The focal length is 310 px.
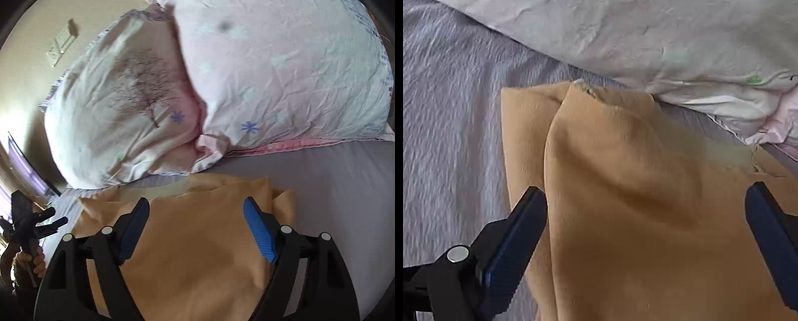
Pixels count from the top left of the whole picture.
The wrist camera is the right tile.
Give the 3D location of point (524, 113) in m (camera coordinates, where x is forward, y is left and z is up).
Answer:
(0.180, 0.045, 0.026)

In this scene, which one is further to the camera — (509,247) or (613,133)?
(613,133)

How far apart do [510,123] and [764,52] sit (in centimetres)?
22.0

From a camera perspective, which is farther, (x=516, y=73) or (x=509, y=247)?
(x=516, y=73)

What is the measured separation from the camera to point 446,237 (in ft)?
0.46

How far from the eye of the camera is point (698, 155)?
0.29 metres

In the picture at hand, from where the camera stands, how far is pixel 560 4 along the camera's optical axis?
0.17 metres

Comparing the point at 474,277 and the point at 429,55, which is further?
the point at 429,55

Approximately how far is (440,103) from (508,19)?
0.07 meters

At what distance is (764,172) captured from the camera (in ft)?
1.20

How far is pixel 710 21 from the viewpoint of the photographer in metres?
0.19

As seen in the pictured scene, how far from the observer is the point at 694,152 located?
0.29 metres

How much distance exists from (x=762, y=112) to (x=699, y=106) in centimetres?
8.2

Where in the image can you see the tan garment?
[649, 258]

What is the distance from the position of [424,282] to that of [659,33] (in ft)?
0.64

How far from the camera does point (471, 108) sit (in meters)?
0.17

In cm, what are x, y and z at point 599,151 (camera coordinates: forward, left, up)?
(18.6, 0.0, 0.5)

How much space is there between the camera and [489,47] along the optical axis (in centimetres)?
19.2
